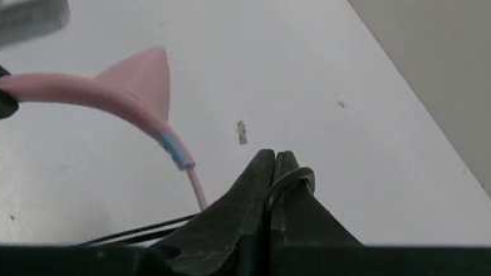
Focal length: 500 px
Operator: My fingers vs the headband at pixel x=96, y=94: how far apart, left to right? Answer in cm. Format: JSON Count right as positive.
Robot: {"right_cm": -10.5}
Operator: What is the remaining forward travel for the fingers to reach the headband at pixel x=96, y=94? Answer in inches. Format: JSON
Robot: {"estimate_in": 3.7}
